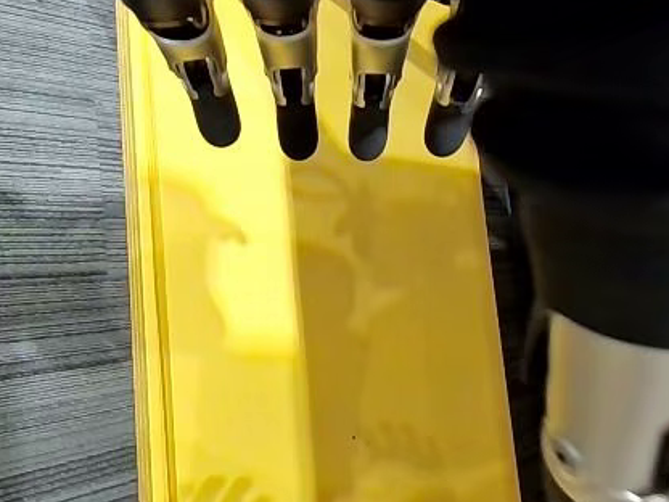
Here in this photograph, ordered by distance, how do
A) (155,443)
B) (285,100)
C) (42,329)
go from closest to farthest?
(285,100)
(155,443)
(42,329)

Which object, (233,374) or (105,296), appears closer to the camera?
(233,374)

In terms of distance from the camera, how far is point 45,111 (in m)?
0.592

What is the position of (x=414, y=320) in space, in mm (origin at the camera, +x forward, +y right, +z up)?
(569, 95, -83)

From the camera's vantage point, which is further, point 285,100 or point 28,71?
point 28,71

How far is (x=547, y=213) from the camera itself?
0.099 m

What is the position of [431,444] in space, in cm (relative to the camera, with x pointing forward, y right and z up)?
(54.6, 11.3, -22.5)

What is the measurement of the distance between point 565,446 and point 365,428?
0.363m

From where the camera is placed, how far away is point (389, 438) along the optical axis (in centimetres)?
51.6

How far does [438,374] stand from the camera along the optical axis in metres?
0.573

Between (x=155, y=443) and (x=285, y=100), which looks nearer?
(x=285, y=100)

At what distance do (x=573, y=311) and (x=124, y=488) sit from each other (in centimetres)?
61.2

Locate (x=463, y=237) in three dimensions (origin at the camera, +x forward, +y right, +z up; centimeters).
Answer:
(64.5, 17.5, 1.9)

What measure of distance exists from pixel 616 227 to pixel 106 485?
636mm

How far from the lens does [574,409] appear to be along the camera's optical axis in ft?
0.484

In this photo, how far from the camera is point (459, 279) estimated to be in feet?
2.052

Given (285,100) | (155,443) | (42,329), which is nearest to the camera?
(285,100)

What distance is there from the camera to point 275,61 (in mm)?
146

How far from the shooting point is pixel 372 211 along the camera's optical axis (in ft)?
1.836

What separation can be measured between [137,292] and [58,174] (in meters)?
0.236

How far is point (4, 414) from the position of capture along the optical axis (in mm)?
530

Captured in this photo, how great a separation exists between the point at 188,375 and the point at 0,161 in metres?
0.347

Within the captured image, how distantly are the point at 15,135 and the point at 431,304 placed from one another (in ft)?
1.711
